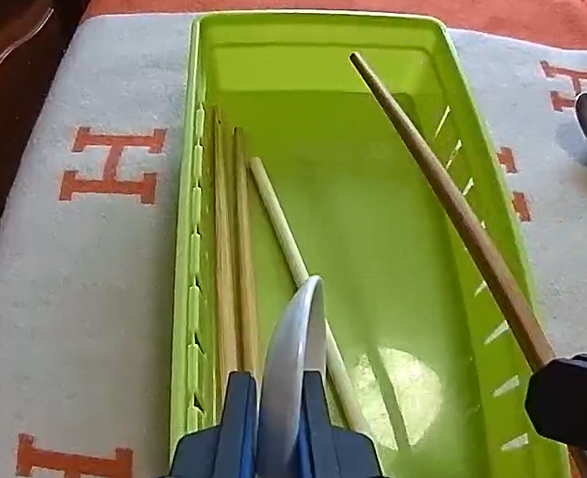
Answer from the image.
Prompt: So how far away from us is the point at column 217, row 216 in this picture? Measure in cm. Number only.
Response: 21.7

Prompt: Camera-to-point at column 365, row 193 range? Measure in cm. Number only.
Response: 23.4

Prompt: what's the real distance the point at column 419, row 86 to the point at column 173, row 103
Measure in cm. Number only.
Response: 12.5

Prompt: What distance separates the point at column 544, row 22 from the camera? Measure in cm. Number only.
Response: 32.4

